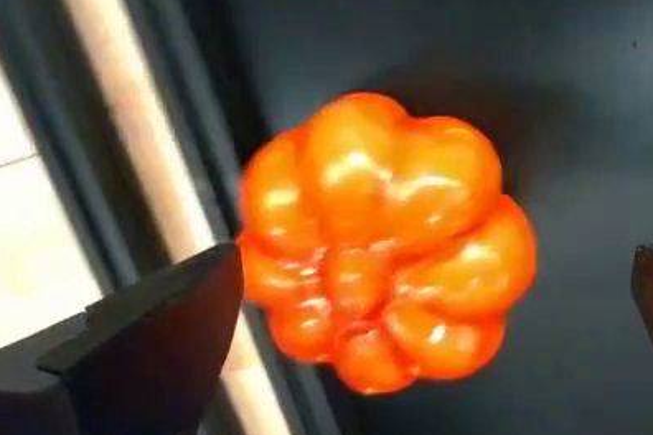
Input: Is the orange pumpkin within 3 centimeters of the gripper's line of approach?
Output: yes
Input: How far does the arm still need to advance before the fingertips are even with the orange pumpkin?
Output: about 1.5 centimeters
